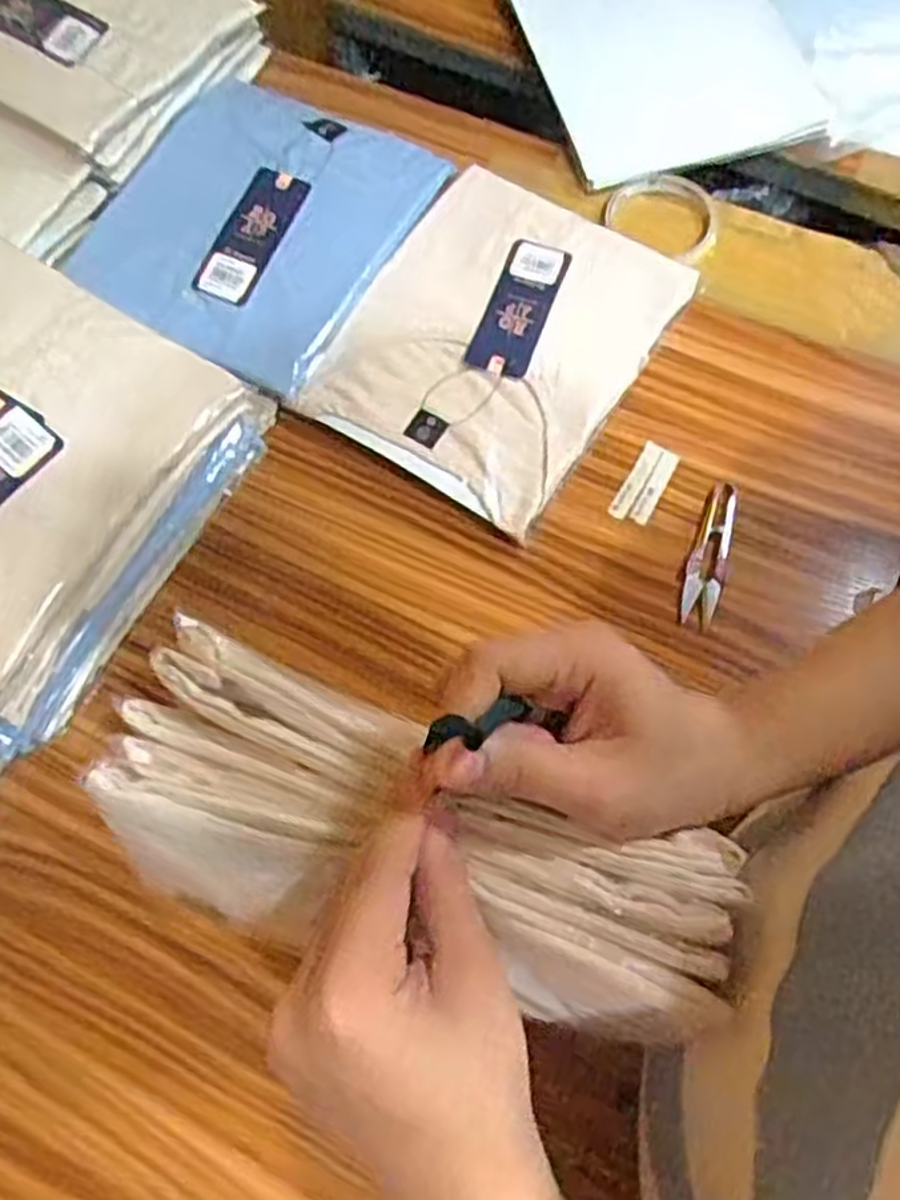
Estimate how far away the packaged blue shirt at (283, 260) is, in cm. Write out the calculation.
Opposite edges: (351, 122), (185, 348)
True size ≈ 21.8 cm
Size in the image = √((351 − 185)² + (348 − 122)²) = 280 px
Focal length ≈ 880 px
Distance = focal length × true size ÷ size in the image = 880 × 21.8 ÷ 280 = 68.5 cm
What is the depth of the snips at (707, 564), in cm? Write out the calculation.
Opposite edges: (727, 483), (698, 625)
True size ≈ 9.8 cm
Size in the image = √((727 − 698)² + (625 − 483)²) = 145 px
Distance = focal length × true size ÷ size in the image = 880 × 9.8 ÷ 145 = 59.5 cm
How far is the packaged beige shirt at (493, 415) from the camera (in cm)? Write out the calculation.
Opposite edges: (582, 215), (407, 471)
True size ≈ 22.9 cm
Size in the image = √((582 − 407)² + (471 − 215)²) = 310 px
Distance = focal length × true size ÷ size in the image = 880 × 22.9 ÷ 310 = 65.0 cm
